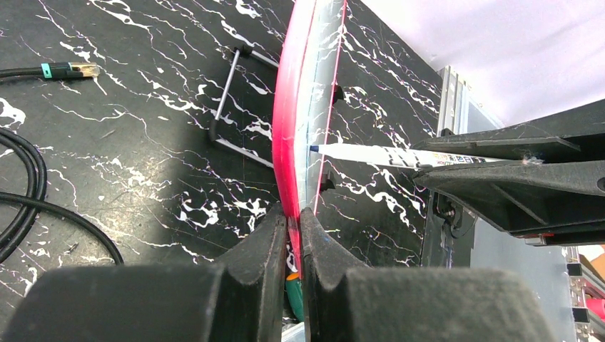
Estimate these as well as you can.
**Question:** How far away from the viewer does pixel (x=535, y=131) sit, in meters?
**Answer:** I'd say 0.153 m.

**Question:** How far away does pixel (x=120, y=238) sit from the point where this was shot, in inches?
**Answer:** Its depth is about 10.8 in.

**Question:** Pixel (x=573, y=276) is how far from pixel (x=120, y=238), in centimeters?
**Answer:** Around 96.8 cm, point to point.

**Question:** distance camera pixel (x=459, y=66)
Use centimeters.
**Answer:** Looks like 70.5 cm.

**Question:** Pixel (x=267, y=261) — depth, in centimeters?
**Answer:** I'd say 7.9 cm.

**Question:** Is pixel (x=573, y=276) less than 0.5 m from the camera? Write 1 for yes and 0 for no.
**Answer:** 0

